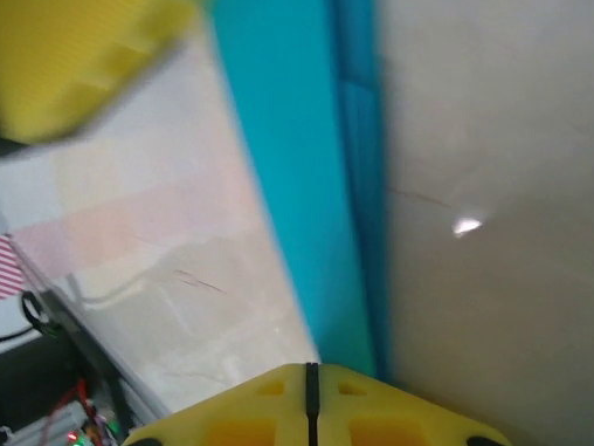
Does the paper @ [288, 131] appear deeper in the image than pixel [253, 326]? True or false? Answer: false
Is it pixel [46, 240] or pixel [170, 285] that's closer to the camera? Reply in plain English. Answer: Of pixel [46, 240] and pixel [170, 285], the shallower in depth is pixel [170, 285].
Pixel [484, 333] — depth? Reply in plain English. Answer: Seen from the camera, pixel [484, 333] lies at a depth of 6.7 centimeters.
